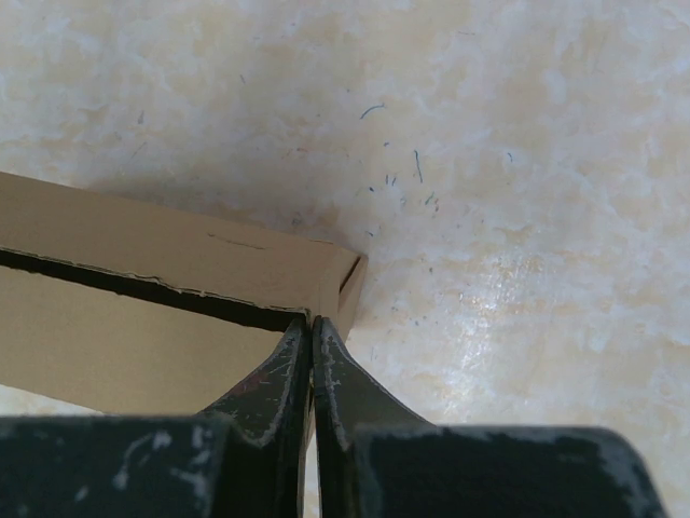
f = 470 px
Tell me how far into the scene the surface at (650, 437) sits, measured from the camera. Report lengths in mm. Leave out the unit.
356
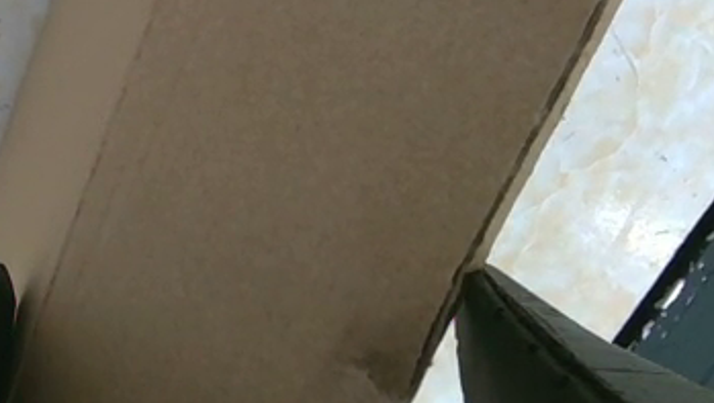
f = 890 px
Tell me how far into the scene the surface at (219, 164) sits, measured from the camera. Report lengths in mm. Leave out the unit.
108
